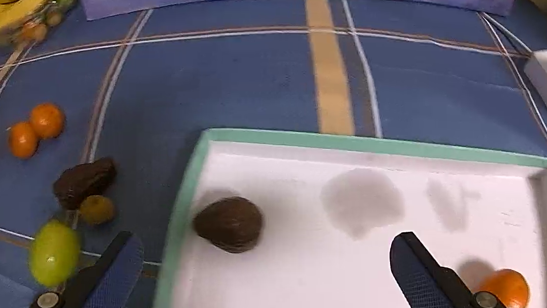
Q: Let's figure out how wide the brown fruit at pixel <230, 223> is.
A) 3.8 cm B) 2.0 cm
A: A
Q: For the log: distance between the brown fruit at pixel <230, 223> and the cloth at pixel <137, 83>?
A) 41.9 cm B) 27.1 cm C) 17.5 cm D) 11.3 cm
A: C
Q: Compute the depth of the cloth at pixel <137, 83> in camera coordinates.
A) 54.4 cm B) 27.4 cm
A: B
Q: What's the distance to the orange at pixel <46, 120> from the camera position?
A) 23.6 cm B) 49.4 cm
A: A
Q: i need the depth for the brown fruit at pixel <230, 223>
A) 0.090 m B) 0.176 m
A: B
